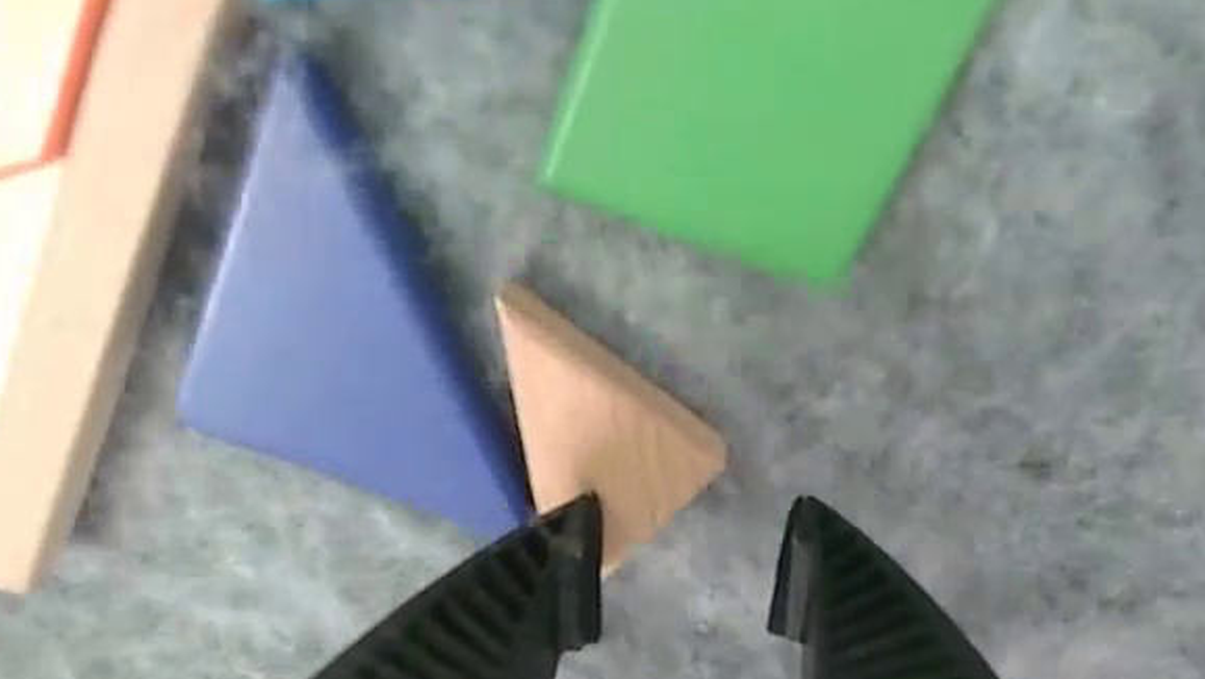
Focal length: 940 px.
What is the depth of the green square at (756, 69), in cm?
9.1
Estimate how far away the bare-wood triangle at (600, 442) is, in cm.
11.6
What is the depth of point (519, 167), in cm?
10.6
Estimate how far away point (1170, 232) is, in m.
0.105
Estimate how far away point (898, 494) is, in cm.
12.3
